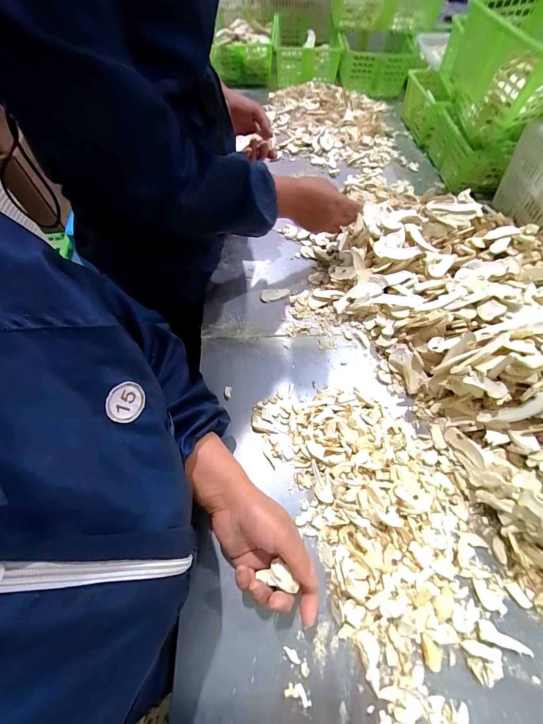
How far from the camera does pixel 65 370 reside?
0.194 meters

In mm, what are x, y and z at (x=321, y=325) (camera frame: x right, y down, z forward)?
(91, -66, 533)

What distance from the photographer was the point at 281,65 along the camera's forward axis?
1.003 metres

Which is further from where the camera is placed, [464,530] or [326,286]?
[326,286]

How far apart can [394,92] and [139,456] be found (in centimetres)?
128.4

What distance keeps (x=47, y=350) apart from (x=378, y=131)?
975mm

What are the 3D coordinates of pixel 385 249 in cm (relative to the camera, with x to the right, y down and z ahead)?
(20.6, -20.4, 52.8)

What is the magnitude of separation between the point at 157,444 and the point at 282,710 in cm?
30.9

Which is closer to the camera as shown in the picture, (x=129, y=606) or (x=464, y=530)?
(x=129, y=606)

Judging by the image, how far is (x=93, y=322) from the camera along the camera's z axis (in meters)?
0.204

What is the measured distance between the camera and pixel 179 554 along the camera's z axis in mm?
226

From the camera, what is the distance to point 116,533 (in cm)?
19.1

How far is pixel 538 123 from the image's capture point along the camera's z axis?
52.9cm

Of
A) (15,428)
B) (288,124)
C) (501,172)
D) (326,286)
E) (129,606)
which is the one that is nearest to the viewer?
(15,428)

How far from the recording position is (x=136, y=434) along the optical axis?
9.02 inches

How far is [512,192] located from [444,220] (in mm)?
219

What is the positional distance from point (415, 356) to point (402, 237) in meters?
0.235

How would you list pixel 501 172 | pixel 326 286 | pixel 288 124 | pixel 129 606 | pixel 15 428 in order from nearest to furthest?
1. pixel 15 428
2. pixel 129 606
3. pixel 326 286
4. pixel 501 172
5. pixel 288 124

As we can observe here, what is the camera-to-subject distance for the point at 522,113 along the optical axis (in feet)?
1.646

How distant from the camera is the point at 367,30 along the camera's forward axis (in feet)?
3.178

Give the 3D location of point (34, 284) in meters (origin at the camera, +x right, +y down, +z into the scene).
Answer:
(-0.149, -0.049, 0.183)

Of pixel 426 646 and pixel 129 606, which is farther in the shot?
pixel 426 646

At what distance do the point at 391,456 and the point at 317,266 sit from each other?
0.382m
